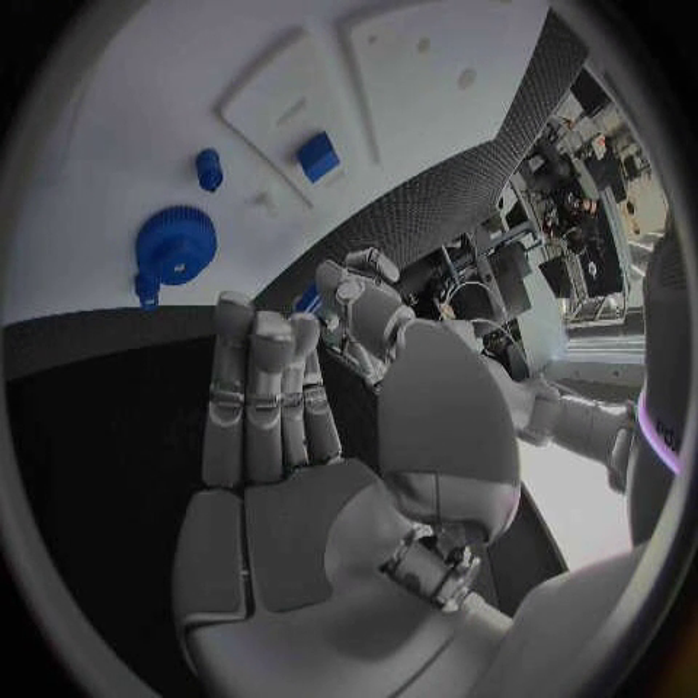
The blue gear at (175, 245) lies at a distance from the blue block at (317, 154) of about 3.9 inches.
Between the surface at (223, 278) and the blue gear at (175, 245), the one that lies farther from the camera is the surface at (223, 278).
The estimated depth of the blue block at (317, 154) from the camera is 3.6 inches.
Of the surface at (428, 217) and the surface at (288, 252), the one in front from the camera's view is the surface at (288, 252).
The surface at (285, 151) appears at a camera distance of 3.6 inches.
